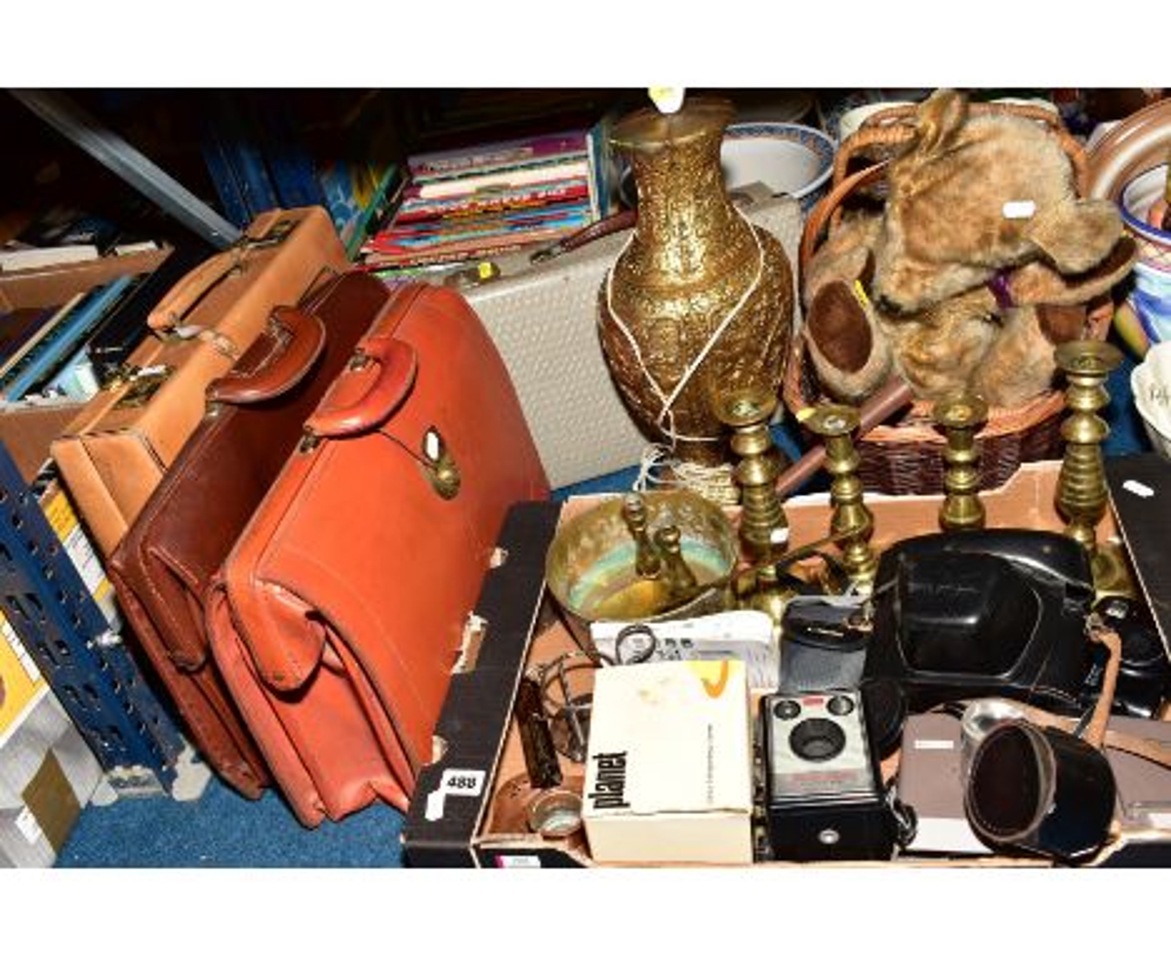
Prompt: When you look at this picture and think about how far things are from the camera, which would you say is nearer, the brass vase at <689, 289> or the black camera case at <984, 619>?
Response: the black camera case

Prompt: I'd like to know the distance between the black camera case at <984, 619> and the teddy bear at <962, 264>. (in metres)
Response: 0.36 meters

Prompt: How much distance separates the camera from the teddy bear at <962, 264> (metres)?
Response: 1.71 meters

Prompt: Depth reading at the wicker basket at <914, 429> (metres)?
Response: 1.77 meters

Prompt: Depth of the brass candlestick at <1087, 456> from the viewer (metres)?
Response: 1.63 meters

